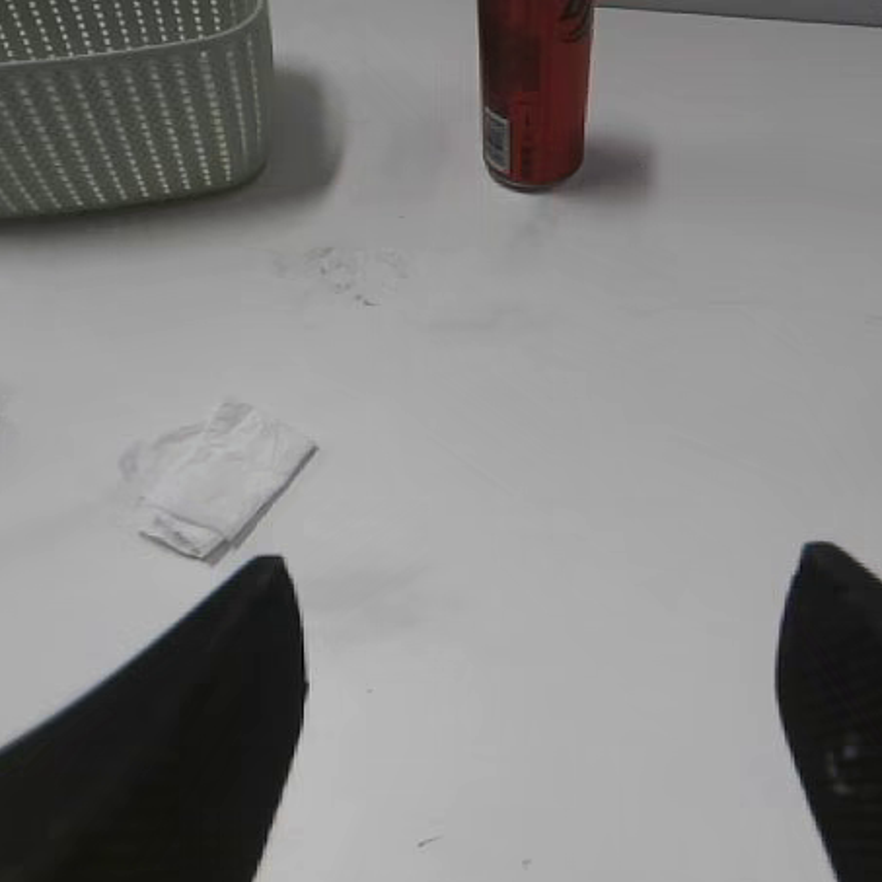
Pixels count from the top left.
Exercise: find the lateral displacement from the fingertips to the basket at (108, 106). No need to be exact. Best guess: 19 centimeters to the left.
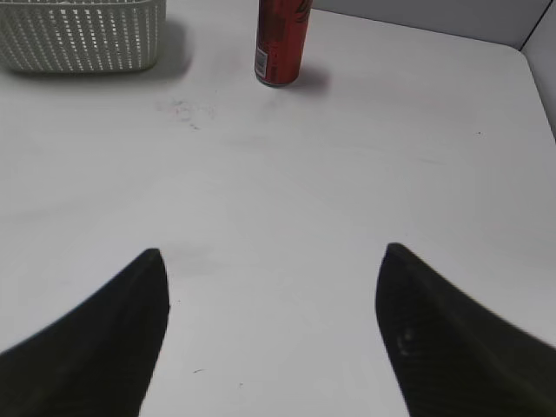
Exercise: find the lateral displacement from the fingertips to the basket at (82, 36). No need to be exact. Best guess: 19 centimeters to the left.
